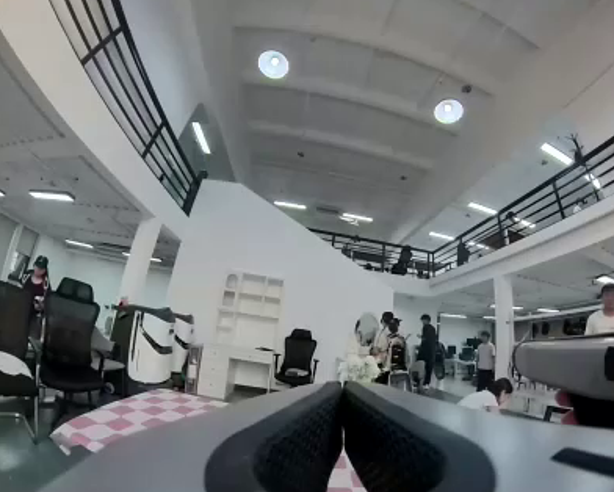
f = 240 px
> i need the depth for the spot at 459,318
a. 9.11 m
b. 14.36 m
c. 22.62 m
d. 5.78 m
d
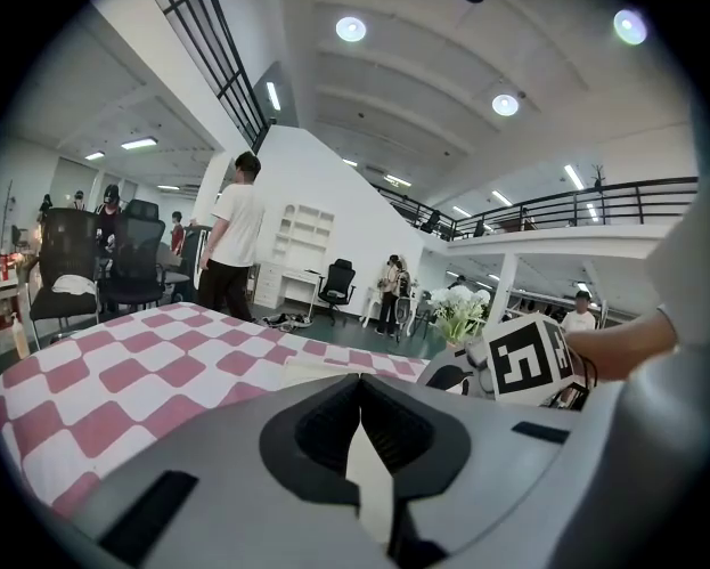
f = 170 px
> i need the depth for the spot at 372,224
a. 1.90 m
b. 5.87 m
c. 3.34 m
c
